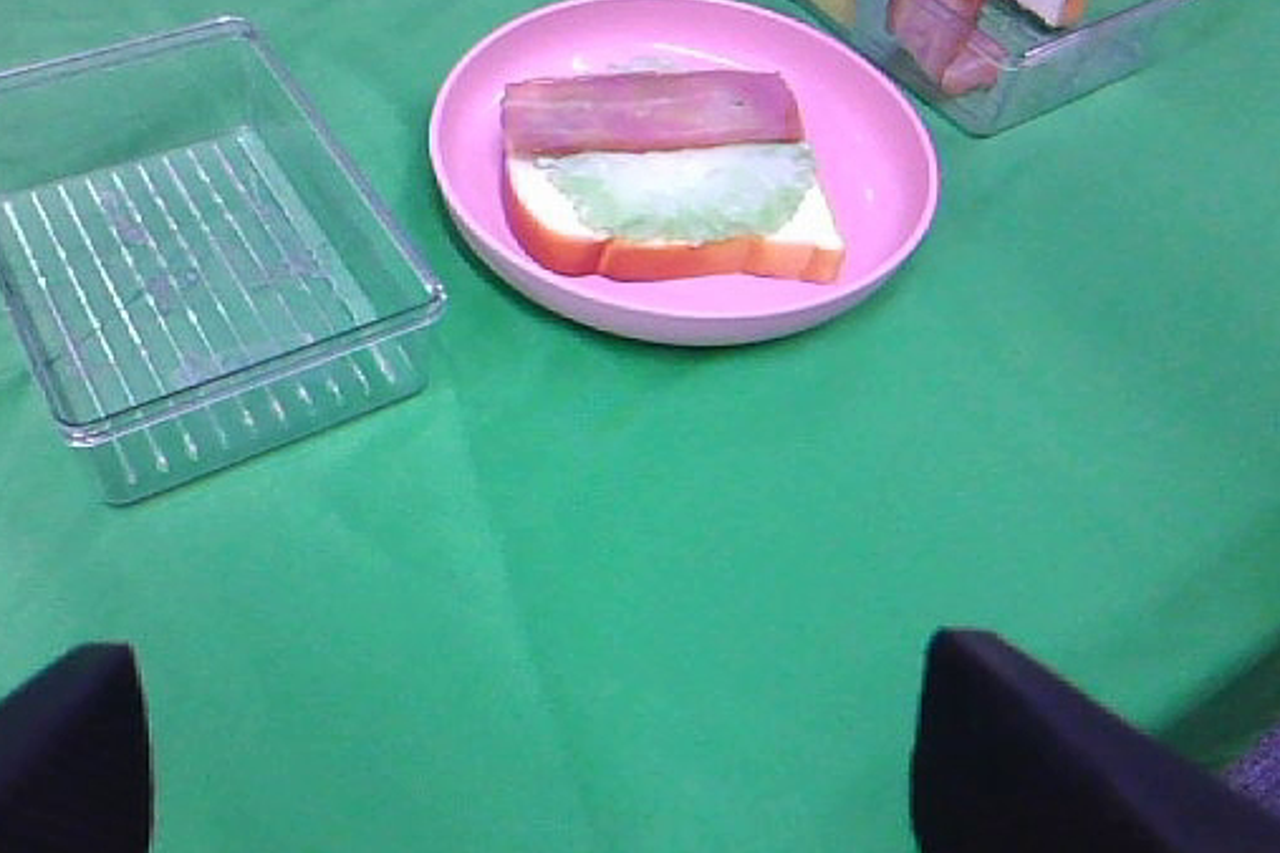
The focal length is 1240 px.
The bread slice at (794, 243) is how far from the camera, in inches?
I'd estimate 19.4 in.
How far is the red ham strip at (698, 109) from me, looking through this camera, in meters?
Looks like 0.532 m.
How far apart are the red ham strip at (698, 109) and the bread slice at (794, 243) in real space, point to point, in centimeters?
That's roughly 7.9 cm.
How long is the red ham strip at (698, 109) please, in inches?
close to 5.0 in
